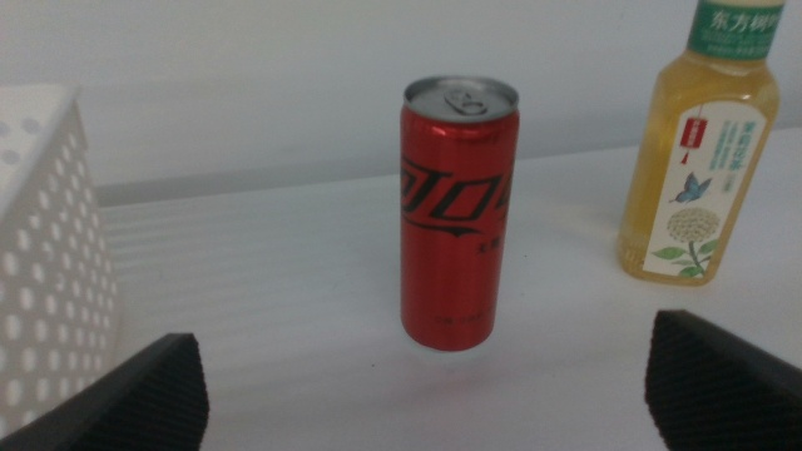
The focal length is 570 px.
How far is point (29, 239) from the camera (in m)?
0.220
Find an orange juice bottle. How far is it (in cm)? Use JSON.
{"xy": [698, 149], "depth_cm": 31.8}
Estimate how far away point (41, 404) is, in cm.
21.9
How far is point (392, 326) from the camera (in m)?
0.351
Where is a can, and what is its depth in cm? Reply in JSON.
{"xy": [456, 213], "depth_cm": 27.0}
